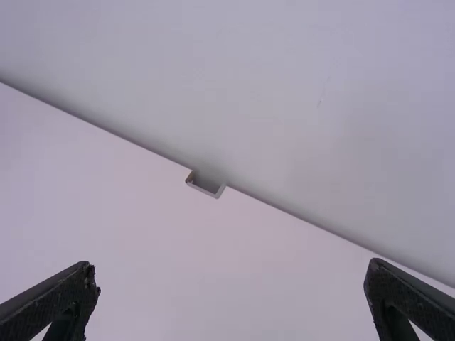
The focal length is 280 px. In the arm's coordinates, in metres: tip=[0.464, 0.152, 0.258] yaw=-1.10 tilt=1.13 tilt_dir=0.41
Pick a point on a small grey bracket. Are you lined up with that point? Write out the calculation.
Small grey bracket: at (201, 184)
Where the gripper would land if lowered straight down: below the picture
Offset right in the picture ≈ -0.014 m
Offset up in the picture ≈ 0.270 m
Picture right, in the arm's axes = (cos(yaw), sin(yaw)) = (cos(-1.10), sin(-1.10)) = (0.454, -0.891)
Picture up, in the arm's axes = (-sin(yaw), cos(yaw)) = (0.891, 0.454)
Move = offset right × picture right + offset up × picture up = -0.014 × (0.454, -0.891) + 0.270 × (0.891, 0.454) = (0.234, 0.135) m
Target = tip + move = (0.464, 0.152) + (0.234, 0.135) = (0.698, 0.287) m
Length of the move = √(0.234² + 0.135²) = 0.270 m
Lined up (within 0.02 m)? 0.270 ≥ 0.02, so no
